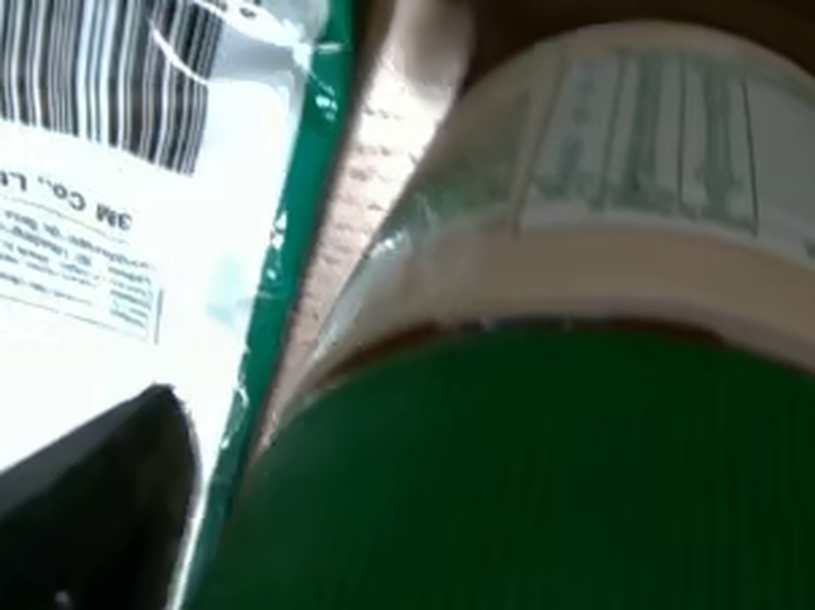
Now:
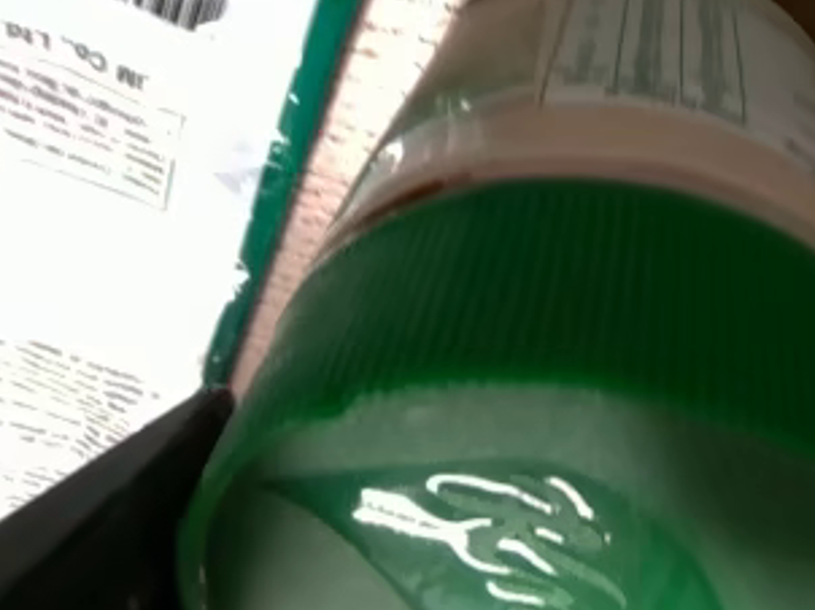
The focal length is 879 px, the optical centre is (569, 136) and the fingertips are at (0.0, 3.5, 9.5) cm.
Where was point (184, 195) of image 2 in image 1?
[174, 329]
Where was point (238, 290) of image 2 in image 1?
[238, 418]
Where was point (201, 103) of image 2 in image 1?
[184, 238]
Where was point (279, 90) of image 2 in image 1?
[264, 221]
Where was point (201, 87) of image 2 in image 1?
[183, 223]
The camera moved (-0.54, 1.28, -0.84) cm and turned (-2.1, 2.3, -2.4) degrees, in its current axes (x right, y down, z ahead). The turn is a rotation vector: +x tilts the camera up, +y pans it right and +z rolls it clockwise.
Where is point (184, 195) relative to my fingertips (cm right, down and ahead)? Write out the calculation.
Same point in image 1: (174, 329)
Lens distortion: small
Without the rotation = (174, 329) rotated by (2.1, -2.3, 2.4) degrees = (127, 281)
Parallax in y = 281 − 195 = 86 px
Pixels from centre = 281 − 136 = 145 px
Depth = (focal length × move down − pixels from centre × move ahead) ÷ parallax = (879 × 1.28 − 145 × (-0.84)) ÷ 86 = (1125.12 − (-121.8)) ÷ 86 = 1246.92 ÷ 86 = 14.5 cm
Right of the camera = (x − centre x) × depth ÷ focal length = (184 − 569) × 14.5 ÷ 879 = -6.4 cm
Down from the camera = (y − centre y) × depth ÷ focal length = (195 − 136) × 14.5 ÷ 879 = 1.0 cm
From the fingertips = (right, down, depth) − fingertips = (-6.4, 1.0, 14.5) − (0.0, 3.5, 9.5) = (-6.4, -2.5, 5.0) cm
If I closed now, would that point be between the fingertips? no
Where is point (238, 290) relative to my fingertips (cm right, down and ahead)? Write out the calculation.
Same point in image 1: (238, 418)
Lens distortion: small
Without the rotation = (238, 418) rotated by (2.1, -2.3, 2.4) degrees = (190, 372)
Parallax in y = 372 − 290 = 82 px
Pixels from centre = 372 − 136 = 236 px
Depth = (focal length × move down − pixels from centre × move ahead) ÷ parallax = (879 × 1.28 − 236 × (-0.84)) ÷ 82 = (1125.12 − (-198.24)) ÷ 82 = 1323.36 ÷ 82 = 16.1 cm
Right of the camera = (x − centre x) × depth ÷ focal length = (238 − 569) × 16.1 ÷ 879 = -6.1 cm
Down from the camera = (y − centre y) × depth ÷ focal length = (290 − 136) × 16.1 ÷ 879 = 2.8 cm
From the fingertips = (right, down, depth) − fingertips = (-6.1, 2.8, 16.1) − (0.0, 3.5, 9.5) = (-6.1, -0.7, 6.6) cm
If I closed now, would that point be between the fingertips? no
